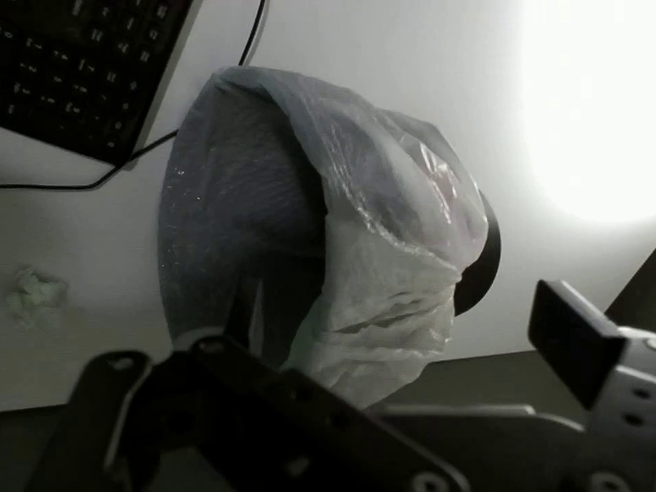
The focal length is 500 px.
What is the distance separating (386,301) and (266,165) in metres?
0.25

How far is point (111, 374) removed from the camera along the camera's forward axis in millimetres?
101

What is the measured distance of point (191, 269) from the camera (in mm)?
551

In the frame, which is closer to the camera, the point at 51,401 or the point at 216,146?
the point at 216,146

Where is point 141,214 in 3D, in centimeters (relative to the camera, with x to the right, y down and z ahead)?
(-19.3, -3.2, 50.9)

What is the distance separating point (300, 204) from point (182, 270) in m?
0.15

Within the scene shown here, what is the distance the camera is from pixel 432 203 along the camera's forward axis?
0.35 m

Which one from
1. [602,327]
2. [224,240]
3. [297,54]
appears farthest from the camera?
[224,240]

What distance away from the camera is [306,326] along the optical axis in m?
0.34

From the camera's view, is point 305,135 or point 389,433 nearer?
point 389,433

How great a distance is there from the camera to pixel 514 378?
37.13 inches

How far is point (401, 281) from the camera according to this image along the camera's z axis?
324 millimetres

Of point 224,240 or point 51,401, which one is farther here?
point 51,401

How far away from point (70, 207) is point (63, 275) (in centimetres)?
8.8

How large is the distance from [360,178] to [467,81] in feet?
0.97

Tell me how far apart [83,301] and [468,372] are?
0.67 meters

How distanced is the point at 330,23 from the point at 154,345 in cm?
43.7

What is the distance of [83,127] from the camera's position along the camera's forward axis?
415mm

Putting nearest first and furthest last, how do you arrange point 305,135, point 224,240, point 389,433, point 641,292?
point 389,433, point 305,135, point 224,240, point 641,292

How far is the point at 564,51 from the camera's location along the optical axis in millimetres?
579

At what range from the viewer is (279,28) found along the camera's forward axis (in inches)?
17.41

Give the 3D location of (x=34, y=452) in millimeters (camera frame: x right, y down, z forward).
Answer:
(-351, 248, 581)

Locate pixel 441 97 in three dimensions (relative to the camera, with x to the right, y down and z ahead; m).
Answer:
(0.122, -0.162, 0.555)
